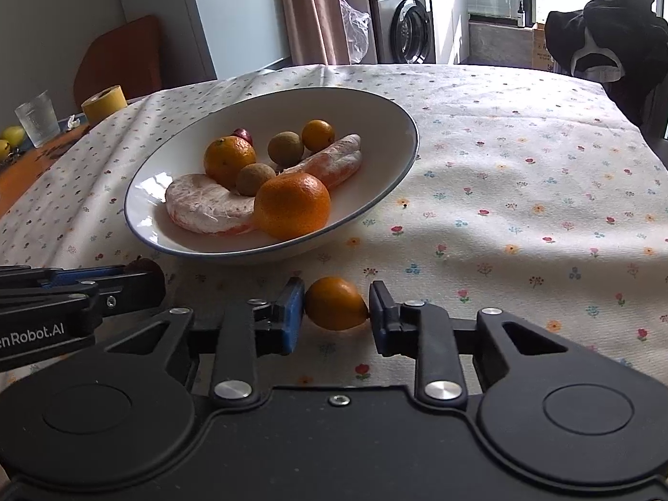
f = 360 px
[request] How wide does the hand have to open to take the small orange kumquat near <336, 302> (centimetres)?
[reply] 2.2 centimetres.
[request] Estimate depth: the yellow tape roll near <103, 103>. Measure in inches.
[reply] 18.9 inches.
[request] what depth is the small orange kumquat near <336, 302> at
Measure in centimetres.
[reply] 12.9 centimetres.
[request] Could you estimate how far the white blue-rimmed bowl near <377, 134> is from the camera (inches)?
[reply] 9.9 inches.
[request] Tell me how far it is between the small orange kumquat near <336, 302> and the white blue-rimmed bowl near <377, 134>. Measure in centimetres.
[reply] 15.2 centimetres.
